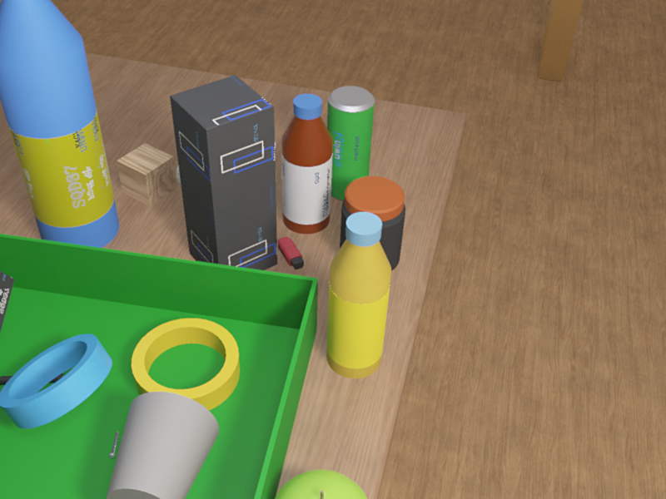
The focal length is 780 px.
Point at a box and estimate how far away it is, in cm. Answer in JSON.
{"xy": [227, 173], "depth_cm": 74.1}
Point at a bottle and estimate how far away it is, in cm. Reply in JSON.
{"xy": [306, 168], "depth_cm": 84.1}
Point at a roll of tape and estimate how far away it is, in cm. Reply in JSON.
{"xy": [189, 335], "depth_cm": 76.5}
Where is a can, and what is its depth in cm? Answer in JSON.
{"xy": [350, 135], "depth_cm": 88.4}
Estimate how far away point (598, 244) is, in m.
1.851
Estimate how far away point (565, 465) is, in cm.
139.8
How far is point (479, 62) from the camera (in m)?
2.492
